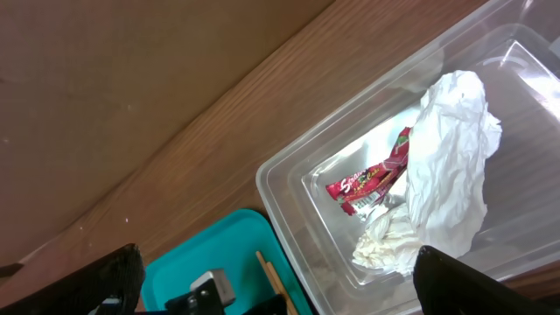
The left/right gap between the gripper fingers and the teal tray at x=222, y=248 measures 9.0 cm left.
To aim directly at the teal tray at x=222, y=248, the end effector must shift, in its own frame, down.
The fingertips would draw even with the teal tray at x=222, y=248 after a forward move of 28.1 cm.
